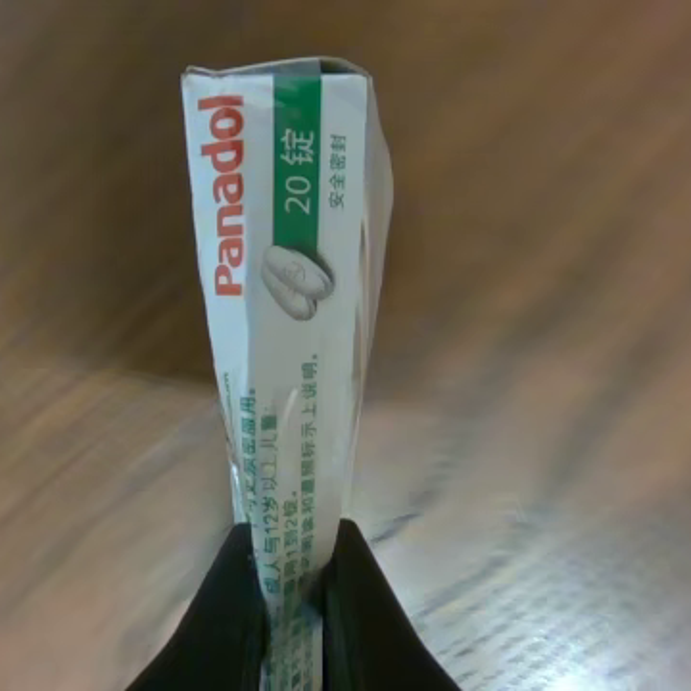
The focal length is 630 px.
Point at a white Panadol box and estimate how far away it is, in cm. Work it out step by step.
Pixel: (286, 144)
Edges: (279, 61), (326, 560)
Span in the image = sqrt((326 - 279)^2 + (560 - 61)^2) = 501 px
Real span: about 5.9 cm
Depth = focal length * real span / span in the image = 630 * 5.9 / 501 = 7.4 cm
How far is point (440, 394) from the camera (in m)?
0.127
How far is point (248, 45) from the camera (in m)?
0.119
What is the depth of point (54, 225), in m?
0.127
